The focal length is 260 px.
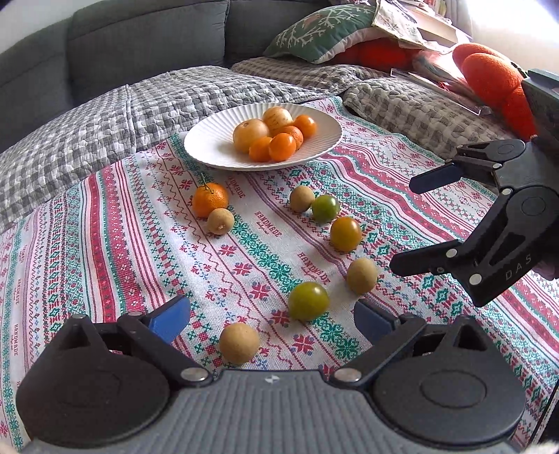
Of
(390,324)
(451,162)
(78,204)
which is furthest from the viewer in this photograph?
(78,204)

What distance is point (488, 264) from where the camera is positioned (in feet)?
0.314

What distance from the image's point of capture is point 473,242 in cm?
11.3

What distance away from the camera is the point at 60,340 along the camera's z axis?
0.061 m

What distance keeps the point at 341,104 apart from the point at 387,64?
11.76 inches

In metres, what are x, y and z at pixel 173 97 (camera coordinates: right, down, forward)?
(-0.187, -0.270, 0.420)

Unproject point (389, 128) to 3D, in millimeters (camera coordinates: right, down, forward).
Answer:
(220, -207, 422)

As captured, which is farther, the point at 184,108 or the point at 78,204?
the point at 184,108

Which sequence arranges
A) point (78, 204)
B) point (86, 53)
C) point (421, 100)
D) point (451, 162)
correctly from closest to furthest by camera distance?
point (451, 162) < point (78, 204) < point (421, 100) < point (86, 53)

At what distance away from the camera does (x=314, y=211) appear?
0.251 m

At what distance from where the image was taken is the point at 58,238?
25.4 centimetres

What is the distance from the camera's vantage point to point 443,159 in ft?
1.142

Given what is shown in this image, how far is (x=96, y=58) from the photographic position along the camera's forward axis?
1.830 feet

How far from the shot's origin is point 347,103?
447 millimetres

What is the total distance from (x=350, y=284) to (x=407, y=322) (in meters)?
0.111

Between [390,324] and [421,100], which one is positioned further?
[421,100]

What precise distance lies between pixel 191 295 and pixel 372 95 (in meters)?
0.482

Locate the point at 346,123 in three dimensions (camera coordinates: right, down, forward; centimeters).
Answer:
(13.4, -20.8, 42.2)

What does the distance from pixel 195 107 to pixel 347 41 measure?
17.16 inches

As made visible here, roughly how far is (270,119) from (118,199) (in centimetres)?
23.0

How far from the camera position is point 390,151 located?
0.344 m

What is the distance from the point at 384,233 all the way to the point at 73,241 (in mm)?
351

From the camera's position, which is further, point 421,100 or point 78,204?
point 421,100
